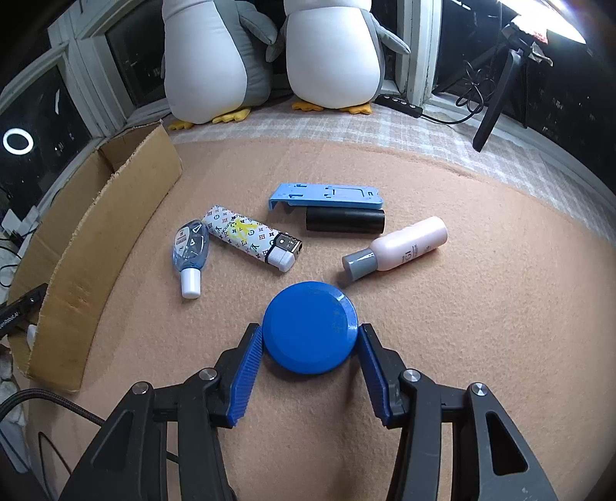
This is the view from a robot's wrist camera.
Input: Please work out how wide the white sunscreen tube seen at (394,249) is. Answer in cm. Roughly is fine. Leave out the unit.
Output: 2
Input: Please work out how wide the blue round lid seen at (311,320) is. Answer in cm. Roughly is fine. Leave out the unit.
Output: 5
Input: Along the viewing direction, how far away is the white sunscreen tube seen at (394,249) in cm? Roughly is fine. Leave out the unit.
Output: 13
